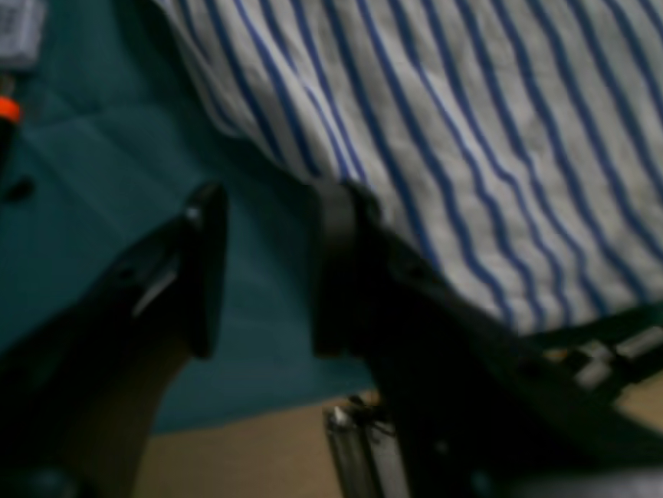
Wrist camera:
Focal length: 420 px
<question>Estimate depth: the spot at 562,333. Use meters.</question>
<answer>0.22</answer>
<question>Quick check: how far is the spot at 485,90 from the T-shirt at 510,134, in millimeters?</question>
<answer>29</answer>
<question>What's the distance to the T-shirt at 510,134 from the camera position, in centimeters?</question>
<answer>23</answer>
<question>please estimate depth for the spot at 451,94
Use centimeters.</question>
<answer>23</answer>
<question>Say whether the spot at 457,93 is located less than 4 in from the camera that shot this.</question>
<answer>No</answer>
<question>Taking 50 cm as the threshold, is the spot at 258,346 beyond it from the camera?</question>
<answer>No</answer>
